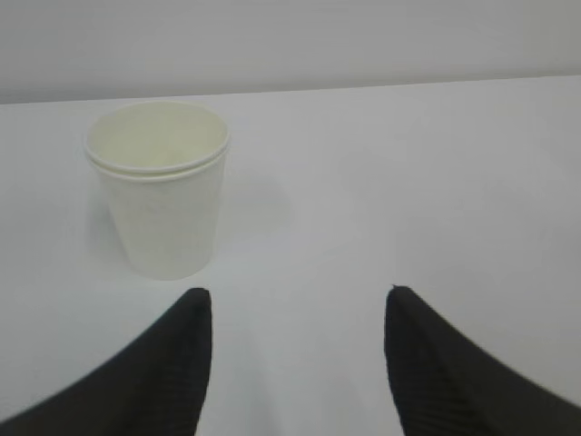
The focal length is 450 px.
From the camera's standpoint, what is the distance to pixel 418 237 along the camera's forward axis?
30.8 cm

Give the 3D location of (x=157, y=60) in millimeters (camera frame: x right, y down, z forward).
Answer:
(-133, -142, 448)

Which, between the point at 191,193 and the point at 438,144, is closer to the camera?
the point at 191,193

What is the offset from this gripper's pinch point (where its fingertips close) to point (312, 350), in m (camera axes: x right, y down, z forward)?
(0.009, 0.044, 0.111)

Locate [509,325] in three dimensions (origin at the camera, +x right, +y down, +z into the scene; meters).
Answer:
(0.124, 0.069, 0.255)

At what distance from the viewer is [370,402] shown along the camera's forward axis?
211 millimetres

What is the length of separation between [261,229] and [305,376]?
0.359ft

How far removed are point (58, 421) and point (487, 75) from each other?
1.975 ft

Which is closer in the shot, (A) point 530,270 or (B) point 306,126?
(A) point 530,270

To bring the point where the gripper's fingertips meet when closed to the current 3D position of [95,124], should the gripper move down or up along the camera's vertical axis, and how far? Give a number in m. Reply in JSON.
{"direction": "up", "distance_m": 0.073}

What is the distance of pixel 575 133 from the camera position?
17.74 inches

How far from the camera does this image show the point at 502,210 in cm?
34.1

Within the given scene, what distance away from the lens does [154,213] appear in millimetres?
223

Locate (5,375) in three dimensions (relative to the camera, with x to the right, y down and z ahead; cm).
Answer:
(-13.1, 8.0, 20.8)

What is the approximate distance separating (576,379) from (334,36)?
37.7cm

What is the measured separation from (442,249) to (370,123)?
6.79 inches

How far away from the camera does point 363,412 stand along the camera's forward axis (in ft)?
0.679

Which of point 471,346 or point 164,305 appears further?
point 164,305

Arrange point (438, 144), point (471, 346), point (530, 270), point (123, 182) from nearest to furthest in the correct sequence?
point (471, 346) < point (123, 182) < point (530, 270) < point (438, 144)

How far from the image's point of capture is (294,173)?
0.356m

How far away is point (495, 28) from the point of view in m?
0.519

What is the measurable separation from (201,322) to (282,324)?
5.58 inches

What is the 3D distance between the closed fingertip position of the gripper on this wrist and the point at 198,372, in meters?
0.029

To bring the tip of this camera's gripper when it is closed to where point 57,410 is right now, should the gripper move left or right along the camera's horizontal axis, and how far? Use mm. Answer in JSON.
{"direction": "left", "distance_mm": 37}

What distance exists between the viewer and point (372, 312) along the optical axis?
255 millimetres

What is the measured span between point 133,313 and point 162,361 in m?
0.171

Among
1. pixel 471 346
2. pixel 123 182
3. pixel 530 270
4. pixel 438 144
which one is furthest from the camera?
pixel 438 144
